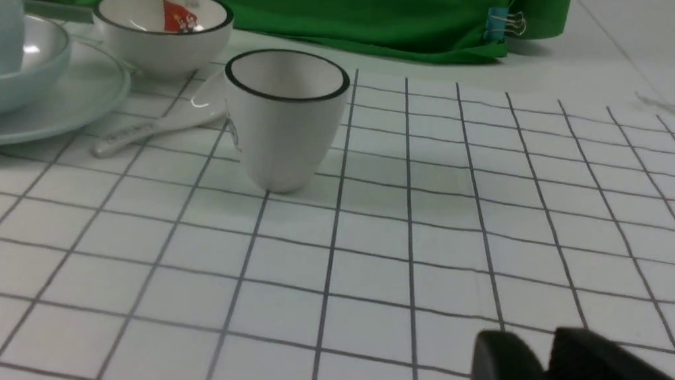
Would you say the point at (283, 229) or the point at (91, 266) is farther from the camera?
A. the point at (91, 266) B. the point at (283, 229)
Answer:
B
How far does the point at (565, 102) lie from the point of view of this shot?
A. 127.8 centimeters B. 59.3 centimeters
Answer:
B
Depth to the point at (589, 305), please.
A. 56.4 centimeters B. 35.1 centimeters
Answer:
B
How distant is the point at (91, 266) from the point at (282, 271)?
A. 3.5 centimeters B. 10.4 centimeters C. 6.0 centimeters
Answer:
B
